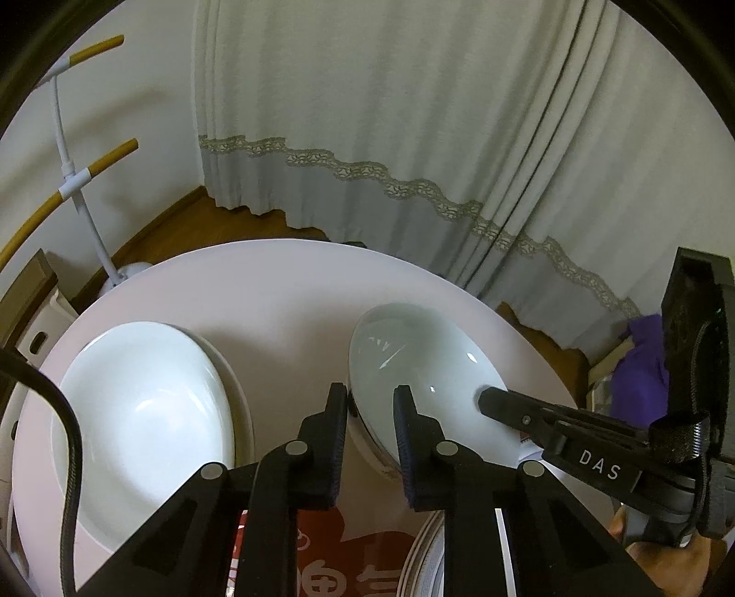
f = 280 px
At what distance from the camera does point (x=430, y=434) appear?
around 86 millimeters
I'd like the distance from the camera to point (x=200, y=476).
around 62 millimeters
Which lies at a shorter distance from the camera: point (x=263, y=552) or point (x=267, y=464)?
point (x=263, y=552)
